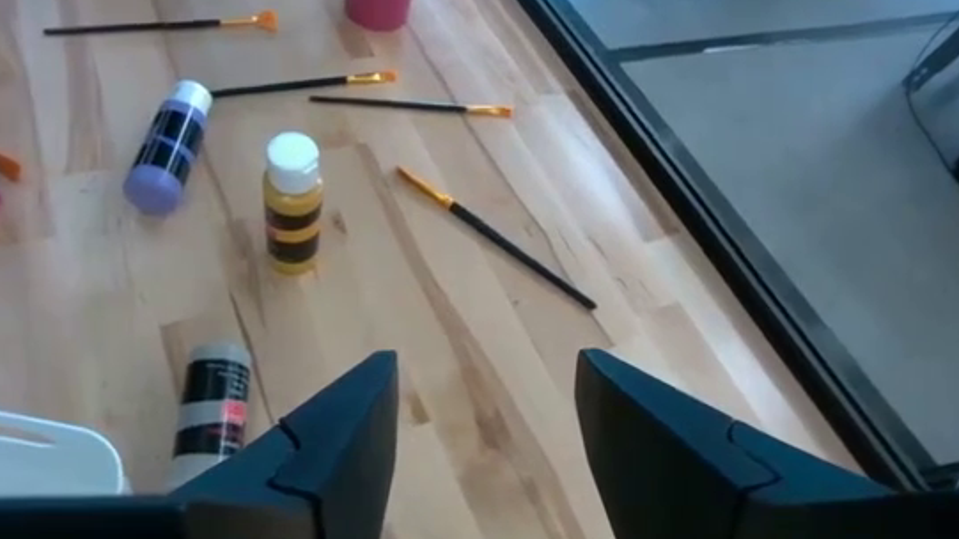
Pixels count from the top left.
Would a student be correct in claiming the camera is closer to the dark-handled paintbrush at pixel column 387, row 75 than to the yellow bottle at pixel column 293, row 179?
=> No.
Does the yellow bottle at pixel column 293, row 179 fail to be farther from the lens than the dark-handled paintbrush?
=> Yes.
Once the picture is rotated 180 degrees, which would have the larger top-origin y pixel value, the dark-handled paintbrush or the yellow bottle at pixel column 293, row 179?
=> The dark-handled paintbrush.
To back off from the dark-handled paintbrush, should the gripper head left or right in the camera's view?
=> Right.
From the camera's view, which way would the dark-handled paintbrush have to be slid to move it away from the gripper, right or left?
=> Left.
